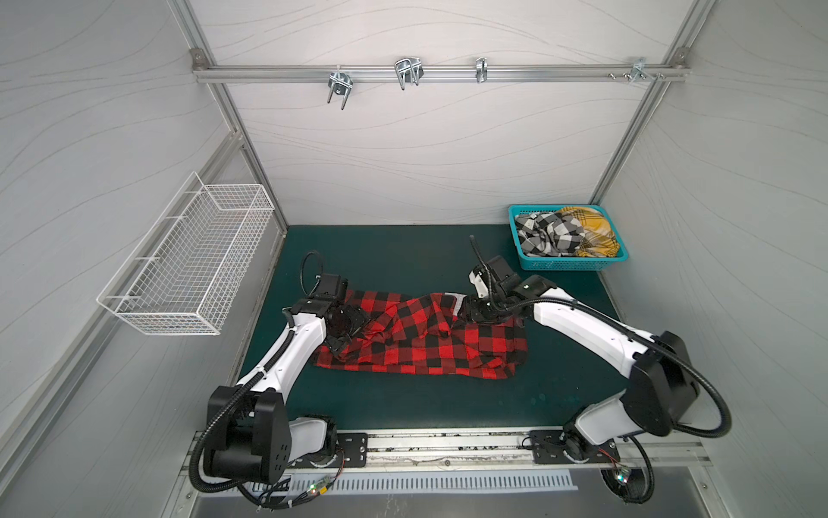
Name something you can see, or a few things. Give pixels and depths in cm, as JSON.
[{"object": "teal plastic basket", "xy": [565, 238], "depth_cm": 106.6}, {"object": "black white checked shirt", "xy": [541, 234], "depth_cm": 111.6}, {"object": "white wire basket", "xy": [186, 276], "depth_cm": 69.7}, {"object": "yellow plaid shirt", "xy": [599, 239], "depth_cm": 105.3}]
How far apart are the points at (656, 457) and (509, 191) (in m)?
0.867
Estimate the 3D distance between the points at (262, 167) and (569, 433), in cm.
116.4
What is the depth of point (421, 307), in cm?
97.2
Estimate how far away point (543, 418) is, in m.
0.827
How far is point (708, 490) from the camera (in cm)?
70.8
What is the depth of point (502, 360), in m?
0.875
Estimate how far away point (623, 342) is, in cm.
47.4
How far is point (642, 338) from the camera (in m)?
0.469
